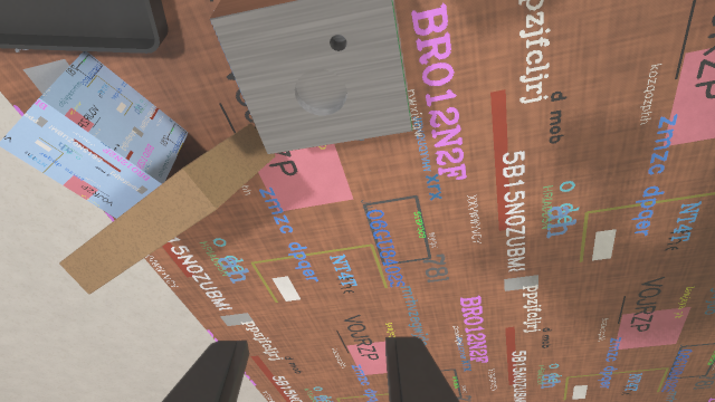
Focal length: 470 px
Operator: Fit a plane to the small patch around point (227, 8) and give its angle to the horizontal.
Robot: 90°
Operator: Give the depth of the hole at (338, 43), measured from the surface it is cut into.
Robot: 0.4 in
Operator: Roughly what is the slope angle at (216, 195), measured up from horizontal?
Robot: 90°
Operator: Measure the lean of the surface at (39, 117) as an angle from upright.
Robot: 90°
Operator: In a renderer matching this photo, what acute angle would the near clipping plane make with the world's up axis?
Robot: 46°
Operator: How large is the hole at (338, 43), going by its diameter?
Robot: 0.3 in
